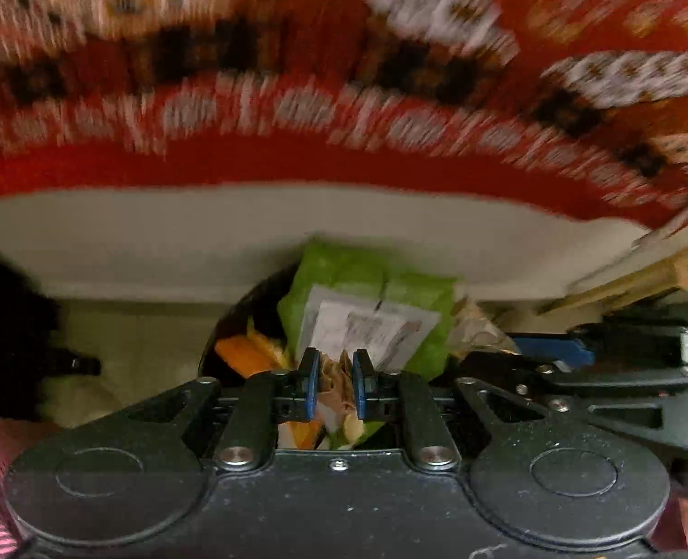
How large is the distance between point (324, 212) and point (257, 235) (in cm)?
7.6

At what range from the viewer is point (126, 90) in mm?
112

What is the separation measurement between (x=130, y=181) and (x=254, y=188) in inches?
4.44

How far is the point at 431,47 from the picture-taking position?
0.366 feet

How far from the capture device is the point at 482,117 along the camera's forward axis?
15.0cm

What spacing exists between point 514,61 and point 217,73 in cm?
12.9

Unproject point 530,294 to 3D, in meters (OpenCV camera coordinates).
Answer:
(0.360, 0.029, 0.588)

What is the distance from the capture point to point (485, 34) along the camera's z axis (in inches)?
4.03

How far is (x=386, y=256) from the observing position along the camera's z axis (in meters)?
0.398

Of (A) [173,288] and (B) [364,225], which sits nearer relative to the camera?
(B) [364,225]

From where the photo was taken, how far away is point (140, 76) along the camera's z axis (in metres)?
0.108

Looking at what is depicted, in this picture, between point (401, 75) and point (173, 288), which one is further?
point (173, 288)

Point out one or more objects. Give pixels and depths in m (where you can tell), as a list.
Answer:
- crumpled brownish paper scrap [336, 384]
- dark bin [231, 320]: 0.324 m
- red patterned cloth [295, 161]: 0.176 m
- green mailer bag [368, 279]: 0.336 m

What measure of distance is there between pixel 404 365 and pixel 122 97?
0.383 metres

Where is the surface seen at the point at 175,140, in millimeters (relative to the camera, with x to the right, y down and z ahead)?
(-85, -70, 148)

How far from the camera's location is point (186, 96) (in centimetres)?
12.5

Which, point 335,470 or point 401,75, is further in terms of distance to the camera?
point 401,75

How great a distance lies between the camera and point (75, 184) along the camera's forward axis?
0.523 feet
